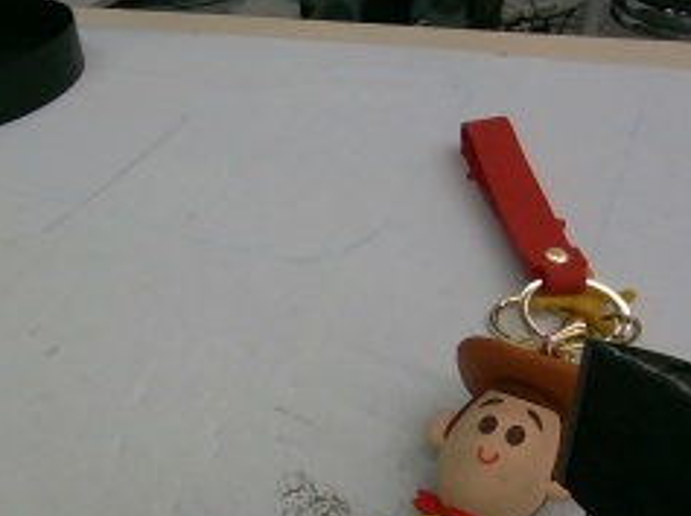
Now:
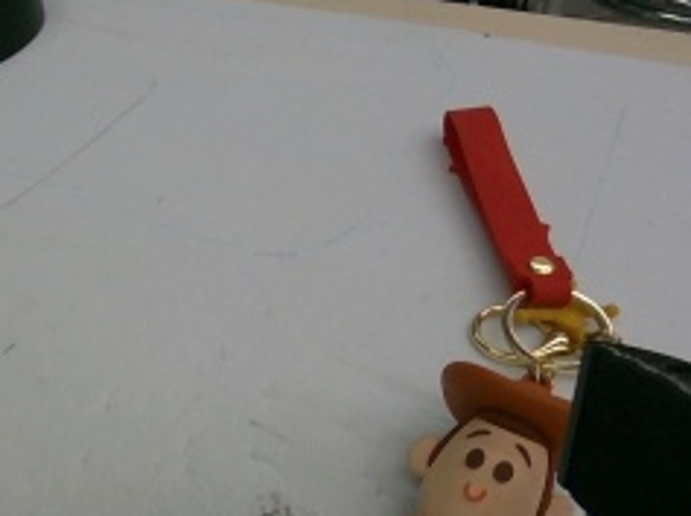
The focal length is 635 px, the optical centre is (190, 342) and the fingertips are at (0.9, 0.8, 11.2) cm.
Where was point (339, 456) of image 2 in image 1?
[362, 437]
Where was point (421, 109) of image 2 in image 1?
[439, 123]
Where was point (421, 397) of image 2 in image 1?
[441, 382]
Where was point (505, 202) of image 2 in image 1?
[521, 202]
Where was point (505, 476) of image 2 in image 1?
[518, 439]
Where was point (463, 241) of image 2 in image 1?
[481, 240]
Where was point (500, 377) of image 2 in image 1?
[512, 348]
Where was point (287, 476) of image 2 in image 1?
[312, 456]
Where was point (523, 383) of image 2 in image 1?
[535, 354]
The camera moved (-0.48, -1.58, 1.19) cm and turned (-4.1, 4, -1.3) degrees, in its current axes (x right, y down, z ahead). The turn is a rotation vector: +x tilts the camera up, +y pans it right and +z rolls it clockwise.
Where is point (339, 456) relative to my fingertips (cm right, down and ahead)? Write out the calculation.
Same point in image 1: (362, 437)
Lens distortion: small
With the camera's turn undone = (362, 437) rotated by (4.1, -4, 1.3) degrees = (312, 393)
Shift in y = 393 - 456 = -63 px
Pixels from centre = 393 - 342 = 51 px
Depth = (focal length * move down - pixels from centre * move ahead) / shift = (635 * (-1.58) - 51 * 1.19) / (-63) = (-1003.3 - 60.69) / (-63) = -1063.99 / (-63) = 16.9 cm
Right of the camera = (x - centre x) * depth / focal length = (339 - 190) * 16.9 / 635 = 4.0 cm
Down from the camera = (y - centre y) * depth / focal length = (456 - 342) * 16.9 / 635 = 3.0 cm
From the fingertips = (right, down, depth) - fingertips = (4.0, 3.0, 16.9) - (0.9, 0.8, 11.2) = (3.1, 2.2, 5.7) cm
Would closing now pinch that exact spot? no
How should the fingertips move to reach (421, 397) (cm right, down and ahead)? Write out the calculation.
Same point in image 1: (441, 382)
Lens distortion: small
With the camera's turn undone = (441, 382) rotated by (4.1, -4, 1.3) degrees = (390, 341)
Shift in y = 341 - 397 = -56 px
Pixels from centre = 341 - 342 = -1 px
Depth = (focal length * move down - pixels from centre * move ahead) / shift = (635 * (-1.58) - (-1) * 1.19) / (-56) = (-1003.3 - (-1.19)) / (-56) = -1002.11 / (-56) = 17.9 cm
Right of the camera = (x - centre x) * depth / focal length = (421 - 190) * 17.9 / 635 = 6.5 cm
Down from the camera = (y - centre y) * depth / focal length = (397 - 342) * 17.9 / 635 = 1.6 cm
From the fingertips = (right, down, depth) - fingertips = (6.5, 1.6, 17.9) - (0.9, 0.8, 11.2) = (5.6, 0.8, 6.7) cm
Would closing now pinch that exact spot? no
